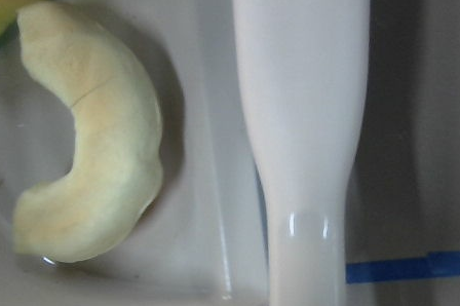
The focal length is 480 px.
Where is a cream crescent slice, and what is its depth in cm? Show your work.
Pixel: (70, 219)
Edge pixels: (86, 259), (91, 21)
Span in pixels = √((91 − 86)² + (259 − 21)²) = 238 px
Real span ≈ 10.2 cm
Depth = focal length × real span ÷ span in pixels = 480 × 10.2 ÷ 238 = 20.6 cm
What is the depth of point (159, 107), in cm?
21.3
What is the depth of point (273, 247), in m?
0.143
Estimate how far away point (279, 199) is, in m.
0.141
